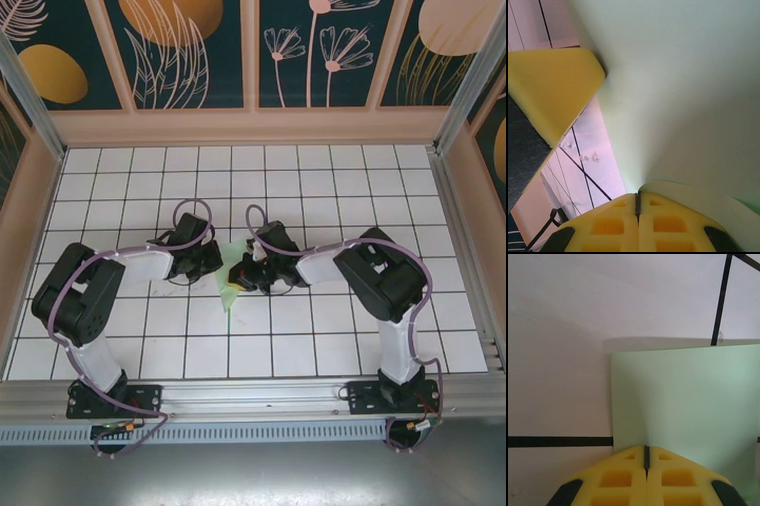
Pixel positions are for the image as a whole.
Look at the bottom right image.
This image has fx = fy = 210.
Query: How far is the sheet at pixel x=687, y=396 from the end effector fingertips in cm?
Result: The fingertips are 3.4 cm from the sheet at pixel x=687, y=396.
